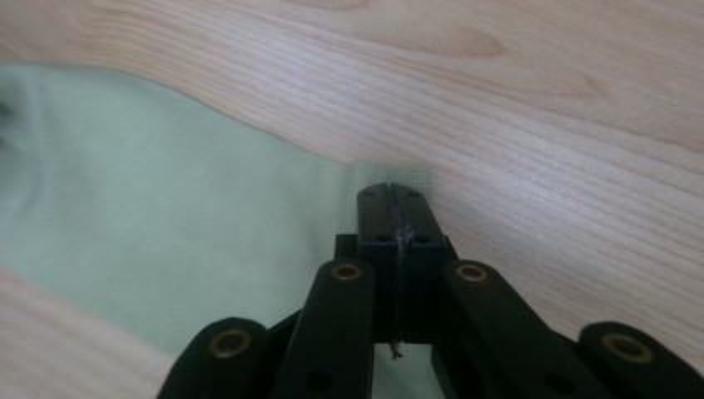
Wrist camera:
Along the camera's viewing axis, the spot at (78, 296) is 5 inches out.
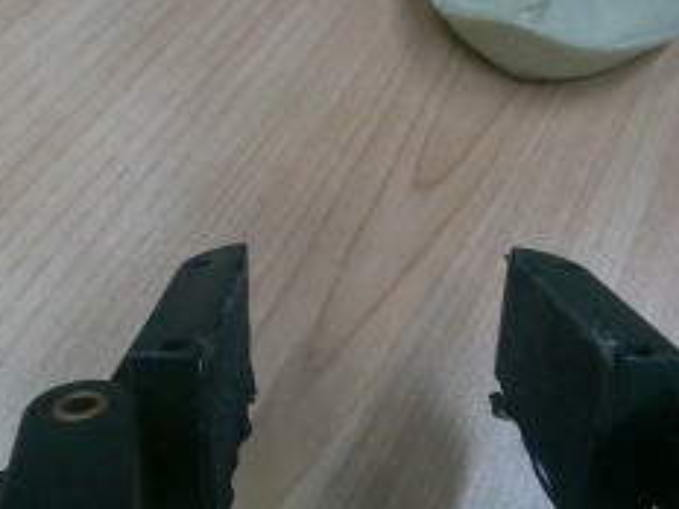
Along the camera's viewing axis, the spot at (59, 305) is 5 inches out.
